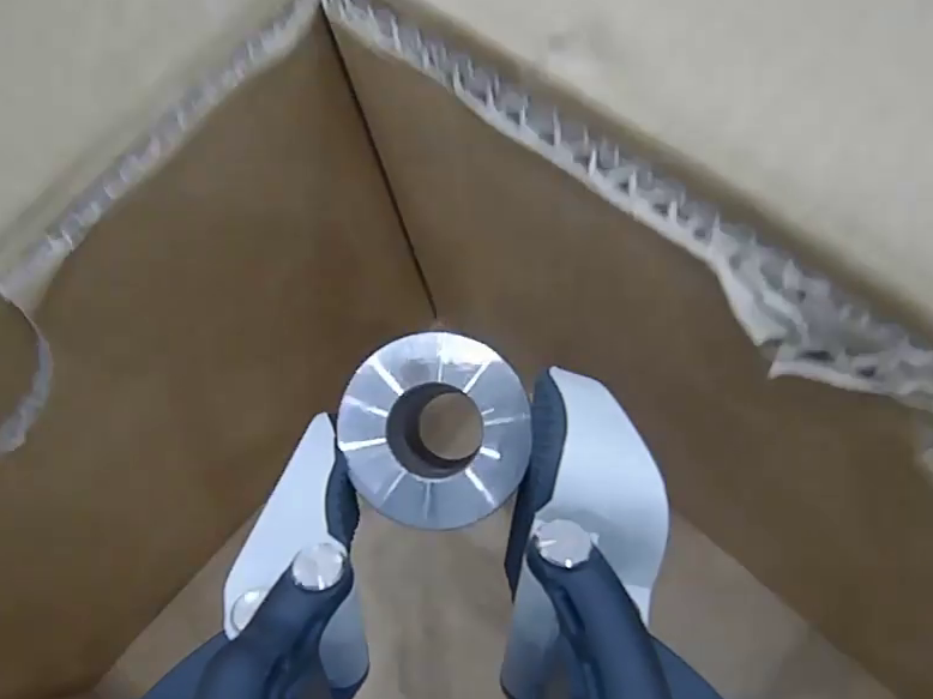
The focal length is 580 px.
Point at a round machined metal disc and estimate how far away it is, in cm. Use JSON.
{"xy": [423, 483], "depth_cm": 10.8}
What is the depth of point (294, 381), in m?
0.200
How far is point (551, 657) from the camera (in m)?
0.082
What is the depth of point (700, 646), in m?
0.209
